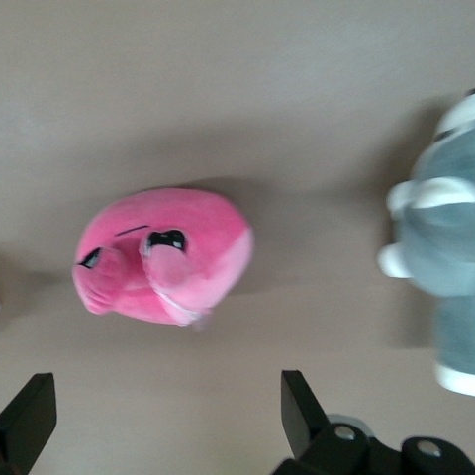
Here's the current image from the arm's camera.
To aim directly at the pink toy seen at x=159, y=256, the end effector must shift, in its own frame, up.
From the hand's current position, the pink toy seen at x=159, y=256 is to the left.
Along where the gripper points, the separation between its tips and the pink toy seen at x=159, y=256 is 141 millimetres.
